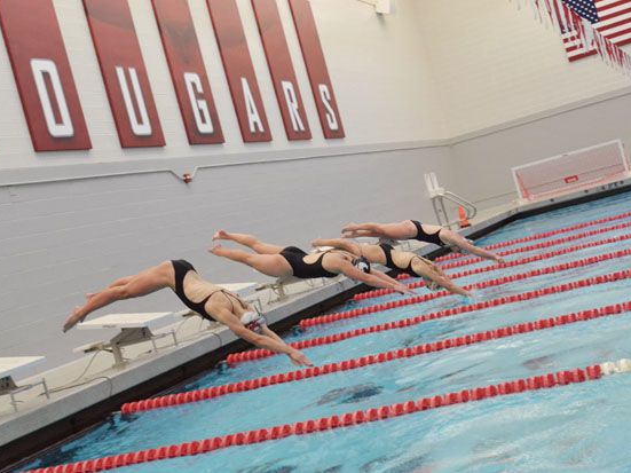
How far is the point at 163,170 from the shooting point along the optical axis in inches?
374

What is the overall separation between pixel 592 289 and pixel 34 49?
19.4 ft

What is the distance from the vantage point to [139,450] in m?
4.74

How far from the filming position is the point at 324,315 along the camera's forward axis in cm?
880

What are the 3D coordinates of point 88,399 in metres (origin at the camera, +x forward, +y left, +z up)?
(5.53, 1.62, -1.16)

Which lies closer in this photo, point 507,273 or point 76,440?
point 76,440

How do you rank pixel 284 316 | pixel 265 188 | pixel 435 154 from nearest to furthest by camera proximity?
1. pixel 284 316
2. pixel 265 188
3. pixel 435 154

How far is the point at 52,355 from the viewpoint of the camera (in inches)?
294

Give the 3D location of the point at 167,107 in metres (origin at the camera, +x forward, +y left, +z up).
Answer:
(9.88, 1.89, 1.65)

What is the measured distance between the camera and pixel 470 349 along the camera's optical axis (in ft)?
17.5

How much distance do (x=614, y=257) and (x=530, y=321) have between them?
2.42m

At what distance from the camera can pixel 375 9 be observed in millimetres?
17634

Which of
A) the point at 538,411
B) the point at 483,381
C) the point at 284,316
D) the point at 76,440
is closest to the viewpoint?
the point at 538,411

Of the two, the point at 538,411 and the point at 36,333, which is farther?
the point at 36,333

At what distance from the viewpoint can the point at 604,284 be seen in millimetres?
6434

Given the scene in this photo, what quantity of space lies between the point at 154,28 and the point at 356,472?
7930 mm

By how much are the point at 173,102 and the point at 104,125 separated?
1.42 metres

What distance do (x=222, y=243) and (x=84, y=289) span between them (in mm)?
2595

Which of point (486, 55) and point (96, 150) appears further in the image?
point (486, 55)

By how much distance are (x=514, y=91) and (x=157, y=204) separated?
497 inches

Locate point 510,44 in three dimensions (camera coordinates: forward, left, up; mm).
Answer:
(19236, -4824, 4767)

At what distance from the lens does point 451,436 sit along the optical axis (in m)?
3.59

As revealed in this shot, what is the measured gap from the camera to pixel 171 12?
33.8 feet
